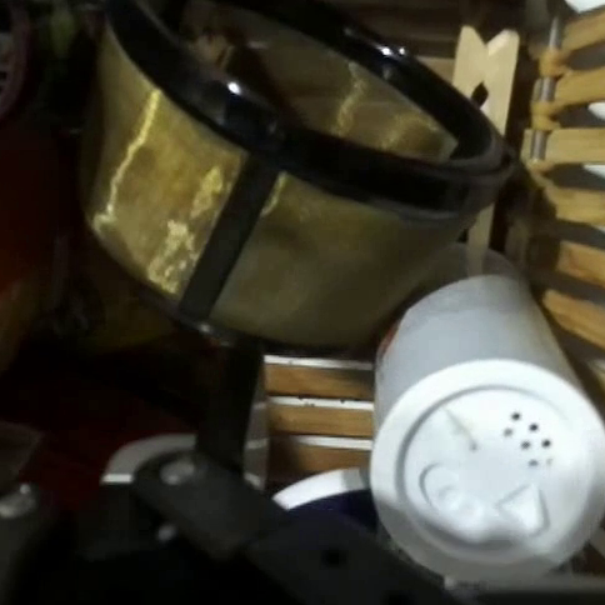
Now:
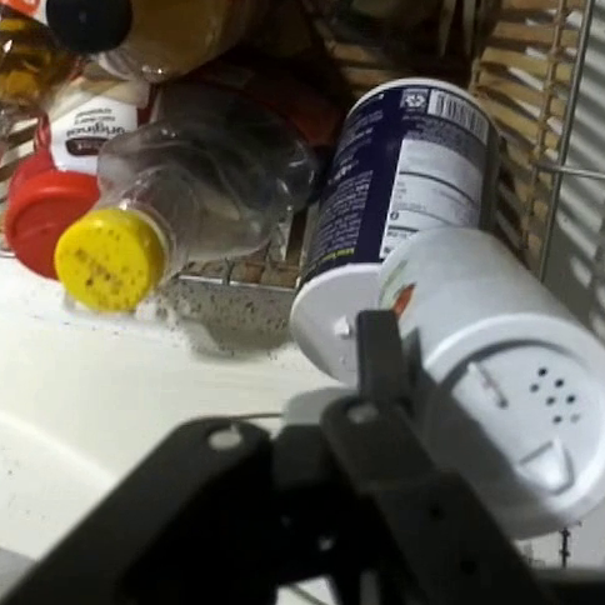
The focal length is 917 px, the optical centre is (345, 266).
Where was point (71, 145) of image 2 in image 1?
out of view
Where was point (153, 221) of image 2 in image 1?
out of view
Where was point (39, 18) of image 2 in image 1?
out of view
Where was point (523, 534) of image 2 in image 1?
moved
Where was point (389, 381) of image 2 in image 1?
on the gripper
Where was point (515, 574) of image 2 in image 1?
on the gripper
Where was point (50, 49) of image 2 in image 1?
out of view
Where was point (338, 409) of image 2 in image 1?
on the gripper
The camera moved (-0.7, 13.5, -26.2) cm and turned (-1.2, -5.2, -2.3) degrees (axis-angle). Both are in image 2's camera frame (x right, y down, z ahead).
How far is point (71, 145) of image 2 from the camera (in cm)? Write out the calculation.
Same point in image 1: out of view, so can't triangulate
Estimated depth: about 44.6 cm
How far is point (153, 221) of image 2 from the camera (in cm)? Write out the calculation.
Same point in image 1: out of view, so can't triangulate
Estimated depth: about 32.4 cm
